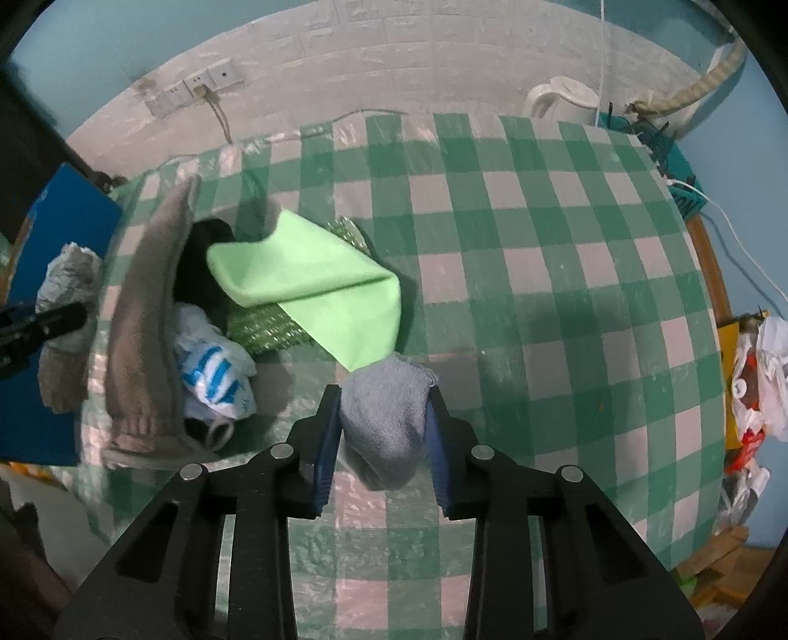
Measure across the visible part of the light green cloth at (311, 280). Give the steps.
Physical size ≈ 6.0 cm
Edge pixels: (291, 316), (338, 237)
Size in pixels = √((338 - 291)² + (316 - 237)²) = 92 px
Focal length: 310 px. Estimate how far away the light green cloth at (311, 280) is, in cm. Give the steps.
Distance = focal length × physical size / size in pixels = 310 × 6.0 / 92 = 20.2 cm
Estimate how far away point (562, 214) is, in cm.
19.9
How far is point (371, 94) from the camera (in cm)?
63.7
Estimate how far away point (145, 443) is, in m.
0.11
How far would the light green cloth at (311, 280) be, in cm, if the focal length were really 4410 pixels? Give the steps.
Distance = focal length × physical size / size in pixels = 4410 × 6.0 / 92 = 287.6 cm
